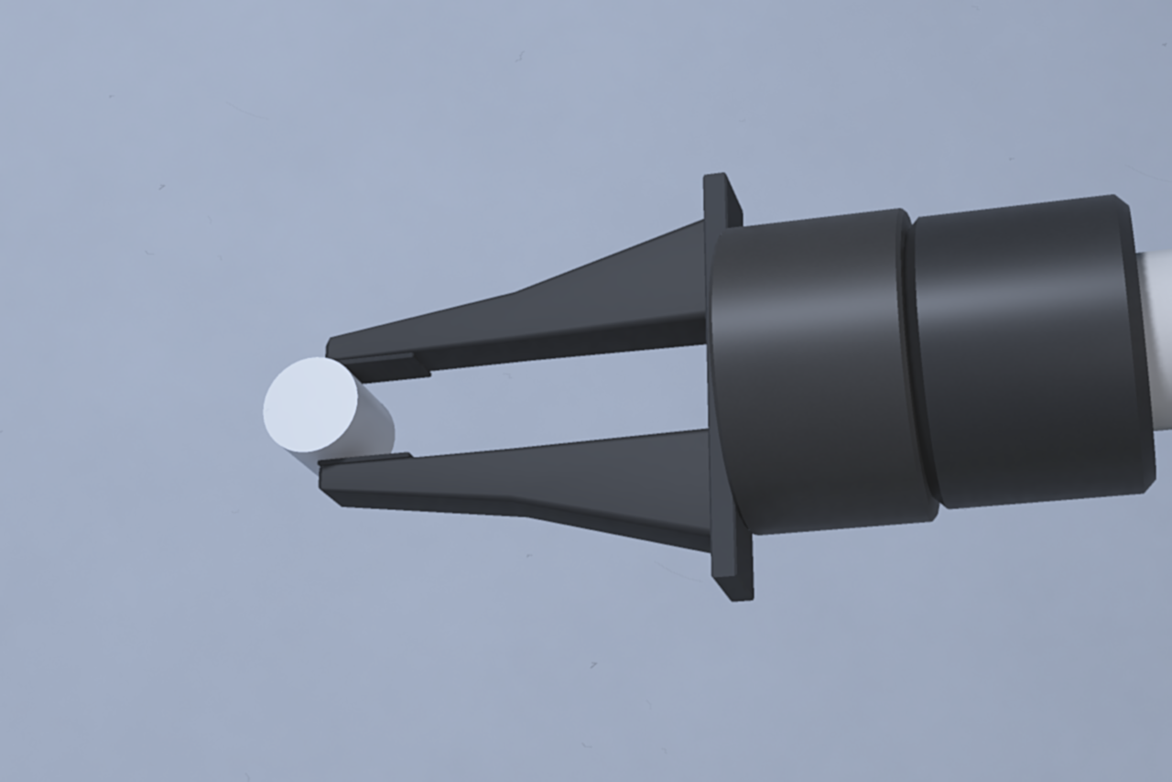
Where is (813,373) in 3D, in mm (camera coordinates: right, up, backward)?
(50, 4, -440)

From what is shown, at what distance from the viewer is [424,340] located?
1.644 feet

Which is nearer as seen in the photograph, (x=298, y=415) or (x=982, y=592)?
(x=298, y=415)

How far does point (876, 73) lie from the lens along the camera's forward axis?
33.71 inches

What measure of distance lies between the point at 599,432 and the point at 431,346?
292 millimetres

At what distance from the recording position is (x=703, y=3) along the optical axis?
0.868 meters

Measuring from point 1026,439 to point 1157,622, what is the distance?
357mm

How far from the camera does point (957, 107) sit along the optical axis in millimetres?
851

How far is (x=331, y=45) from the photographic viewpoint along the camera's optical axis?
0.853m

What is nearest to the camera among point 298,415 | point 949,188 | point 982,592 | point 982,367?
point 982,367

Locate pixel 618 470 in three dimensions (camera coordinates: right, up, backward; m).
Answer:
(0.008, -0.019, -0.473)

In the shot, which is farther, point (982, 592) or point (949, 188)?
point (949, 188)

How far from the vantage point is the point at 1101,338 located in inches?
16.83

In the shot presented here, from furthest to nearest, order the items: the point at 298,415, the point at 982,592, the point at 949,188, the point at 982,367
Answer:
the point at 949,188
the point at 982,592
the point at 298,415
the point at 982,367

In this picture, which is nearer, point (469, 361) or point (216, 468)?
point (469, 361)

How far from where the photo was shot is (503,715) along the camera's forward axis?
2.431ft

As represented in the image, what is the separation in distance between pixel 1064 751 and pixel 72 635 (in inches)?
14.62

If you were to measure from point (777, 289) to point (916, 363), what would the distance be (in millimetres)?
35

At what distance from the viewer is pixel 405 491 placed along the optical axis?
1.599ft

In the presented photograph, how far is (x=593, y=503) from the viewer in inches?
18.58

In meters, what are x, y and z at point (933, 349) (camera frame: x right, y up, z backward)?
(0.076, 0.009, -0.436)

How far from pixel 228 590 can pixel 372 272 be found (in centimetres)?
14.3

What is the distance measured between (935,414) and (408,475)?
13.1 cm
